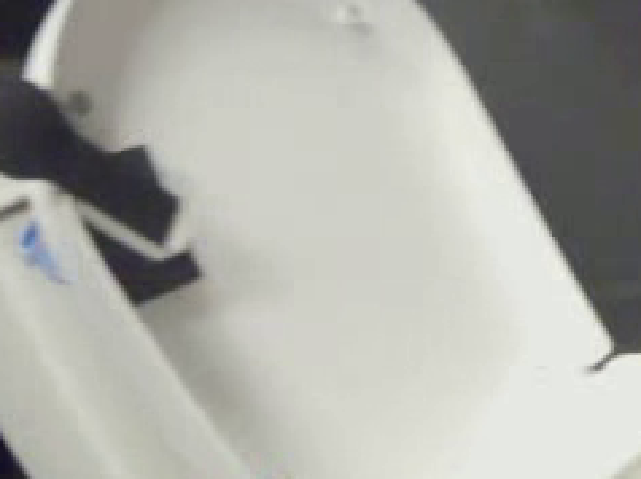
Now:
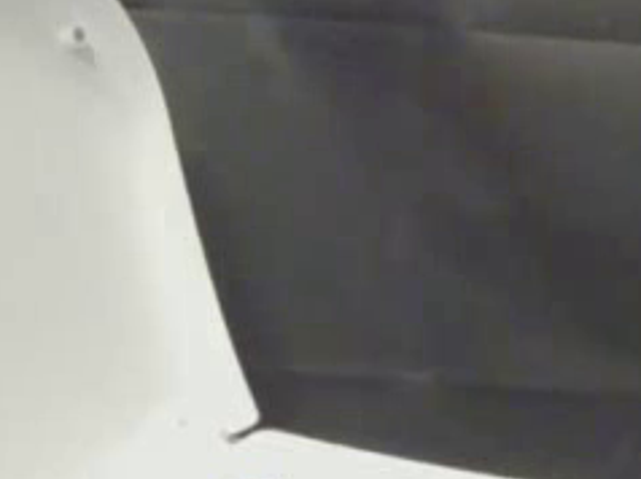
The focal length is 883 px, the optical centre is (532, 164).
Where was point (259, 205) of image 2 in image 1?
[558, 139]
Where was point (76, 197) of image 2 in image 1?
[398, 165]
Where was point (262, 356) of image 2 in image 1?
[602, 286]
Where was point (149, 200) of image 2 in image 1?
[465, 153]
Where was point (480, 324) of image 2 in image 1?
out of view
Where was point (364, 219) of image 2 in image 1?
out of view
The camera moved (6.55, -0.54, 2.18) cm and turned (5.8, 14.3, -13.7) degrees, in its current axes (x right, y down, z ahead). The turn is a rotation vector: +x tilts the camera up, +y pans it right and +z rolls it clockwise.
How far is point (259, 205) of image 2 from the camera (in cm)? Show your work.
Same point in image 1: (558, 139)
Lens distortion: too large to triangulate
Estimated depth ≈ 75.3 cm
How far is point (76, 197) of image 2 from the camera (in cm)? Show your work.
Same point in image 1: (398, 165)
Lens distortion: too large to triangulate
Estimated depth ≈ 54.5 cm
